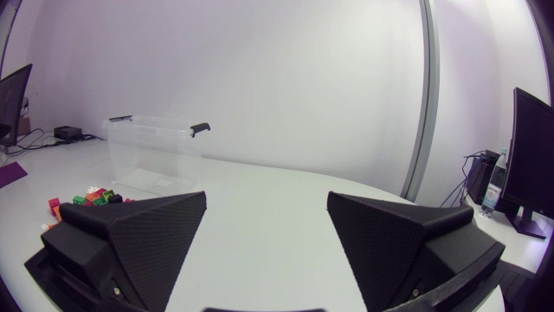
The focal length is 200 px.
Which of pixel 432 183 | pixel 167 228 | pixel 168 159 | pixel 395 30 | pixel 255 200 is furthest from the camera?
pixel 432 183

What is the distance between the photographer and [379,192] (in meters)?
0.637

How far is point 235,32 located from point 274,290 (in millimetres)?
838

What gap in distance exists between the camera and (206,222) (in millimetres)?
376

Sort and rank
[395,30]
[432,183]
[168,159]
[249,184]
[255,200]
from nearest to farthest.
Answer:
1. [168,159]
2. [255,200]
3. [249,184]
4. [395,30]
5. [432,183]

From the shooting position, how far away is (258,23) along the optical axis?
2.282ft

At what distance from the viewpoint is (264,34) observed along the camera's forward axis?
707mm

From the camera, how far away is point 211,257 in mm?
280

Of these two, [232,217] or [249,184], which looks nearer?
[232,217]

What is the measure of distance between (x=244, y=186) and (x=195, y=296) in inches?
15.58

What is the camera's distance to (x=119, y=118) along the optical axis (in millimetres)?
451

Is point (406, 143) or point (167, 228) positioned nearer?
point (167, 228)

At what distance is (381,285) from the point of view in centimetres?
5.4

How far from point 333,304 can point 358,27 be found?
0.939 m

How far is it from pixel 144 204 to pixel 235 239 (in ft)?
1.032

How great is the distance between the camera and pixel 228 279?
241 millimetres

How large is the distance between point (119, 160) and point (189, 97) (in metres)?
0.437

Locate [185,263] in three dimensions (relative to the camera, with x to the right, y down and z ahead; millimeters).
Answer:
(-133, 186, 253)

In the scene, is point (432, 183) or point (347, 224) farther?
point (432, 183)

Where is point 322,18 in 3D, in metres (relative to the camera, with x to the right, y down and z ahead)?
(0.225, -0.538, 0.685)

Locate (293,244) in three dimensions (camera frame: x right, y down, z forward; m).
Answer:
(0.048, 0.190, 0.344)

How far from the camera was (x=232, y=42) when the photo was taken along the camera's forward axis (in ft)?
2.355

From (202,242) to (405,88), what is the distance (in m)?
0.977
